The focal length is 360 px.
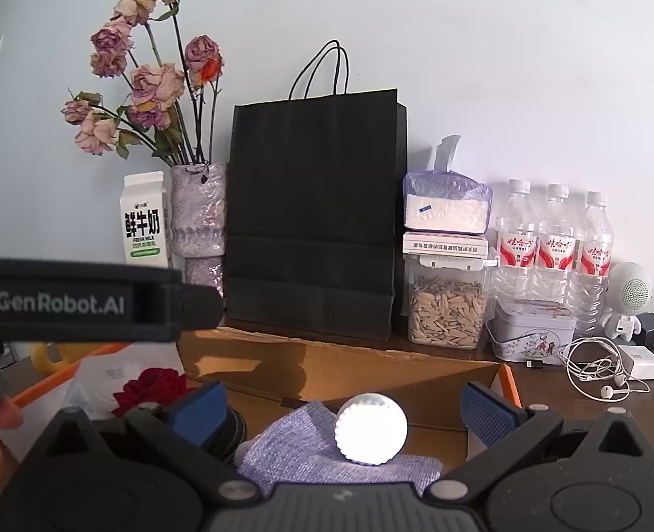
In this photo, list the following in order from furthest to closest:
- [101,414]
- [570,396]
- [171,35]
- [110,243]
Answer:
[110,243]
[171,35]
[570,396]
[101,414]

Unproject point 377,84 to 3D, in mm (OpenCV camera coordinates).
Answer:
(76, -288, 514)

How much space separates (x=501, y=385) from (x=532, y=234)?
30.0 centimetres

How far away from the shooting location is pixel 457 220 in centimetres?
39.5

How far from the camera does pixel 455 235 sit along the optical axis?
387mm

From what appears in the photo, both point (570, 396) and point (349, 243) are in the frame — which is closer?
point (570, 396)

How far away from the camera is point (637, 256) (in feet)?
1.375

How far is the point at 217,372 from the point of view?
346mm

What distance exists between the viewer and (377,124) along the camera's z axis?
42.1cm

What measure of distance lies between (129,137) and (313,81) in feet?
1.036

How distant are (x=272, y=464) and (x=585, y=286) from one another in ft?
1.593

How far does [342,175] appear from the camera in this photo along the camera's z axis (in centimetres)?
45.4

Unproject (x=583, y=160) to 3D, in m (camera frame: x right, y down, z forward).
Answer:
(0.383, -0.171, 0.429)

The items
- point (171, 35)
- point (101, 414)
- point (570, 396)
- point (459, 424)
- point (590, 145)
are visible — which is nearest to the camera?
point (101, 414)

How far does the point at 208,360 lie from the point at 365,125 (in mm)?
331

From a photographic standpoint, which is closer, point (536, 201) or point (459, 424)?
point (459, 424)

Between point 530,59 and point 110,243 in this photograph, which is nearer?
point 530,59

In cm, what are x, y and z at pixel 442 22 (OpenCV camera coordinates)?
(17.5, -39.4, 45.7)

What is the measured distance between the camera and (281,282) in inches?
20.13

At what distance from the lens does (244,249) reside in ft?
1.724

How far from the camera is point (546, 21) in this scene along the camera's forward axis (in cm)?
39.7

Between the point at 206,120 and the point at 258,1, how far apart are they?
0.260m

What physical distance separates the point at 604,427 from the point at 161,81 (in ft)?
1.810
